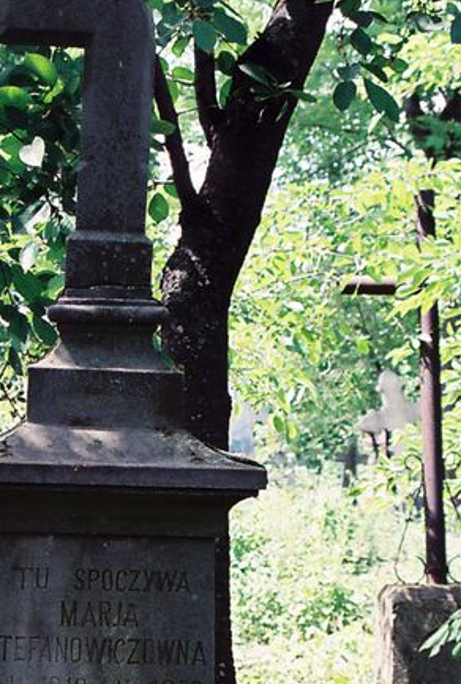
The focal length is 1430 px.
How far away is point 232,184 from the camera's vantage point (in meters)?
4.92

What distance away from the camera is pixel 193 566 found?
3636 millimetres

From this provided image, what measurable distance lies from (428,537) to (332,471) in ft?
79.3

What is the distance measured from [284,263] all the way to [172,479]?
20.0ft

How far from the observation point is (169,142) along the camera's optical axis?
15.5 ft

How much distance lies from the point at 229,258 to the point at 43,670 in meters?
1.80

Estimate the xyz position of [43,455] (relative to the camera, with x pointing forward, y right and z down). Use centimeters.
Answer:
(344, -45, 28)

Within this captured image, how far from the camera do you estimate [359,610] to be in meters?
12.9

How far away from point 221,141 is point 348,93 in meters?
0.74

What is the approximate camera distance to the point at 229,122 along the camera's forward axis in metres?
4.94

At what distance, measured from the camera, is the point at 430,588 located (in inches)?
347

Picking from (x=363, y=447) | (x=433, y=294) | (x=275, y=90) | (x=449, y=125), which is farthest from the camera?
(x=363, y=447)

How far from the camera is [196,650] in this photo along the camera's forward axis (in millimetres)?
3633

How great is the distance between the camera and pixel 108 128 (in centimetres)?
388

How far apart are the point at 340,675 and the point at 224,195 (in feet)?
20.0

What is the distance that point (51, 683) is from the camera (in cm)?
355

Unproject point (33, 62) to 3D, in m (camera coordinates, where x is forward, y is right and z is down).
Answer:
(4.29, -0.59, -0.83)

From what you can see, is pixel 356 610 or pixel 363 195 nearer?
pixel 363 195

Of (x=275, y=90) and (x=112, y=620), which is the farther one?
(x=275, y=90)

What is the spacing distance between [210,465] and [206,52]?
1601 millimetres

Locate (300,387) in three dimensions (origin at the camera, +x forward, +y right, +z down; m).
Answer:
(10.22, 0.49, 0.33)

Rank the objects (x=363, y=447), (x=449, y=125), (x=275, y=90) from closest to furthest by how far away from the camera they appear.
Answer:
(x=275, y=90)
(x=449, y=125)
(x=363, y=447)

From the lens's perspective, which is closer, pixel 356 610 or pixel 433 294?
pixel 433 294
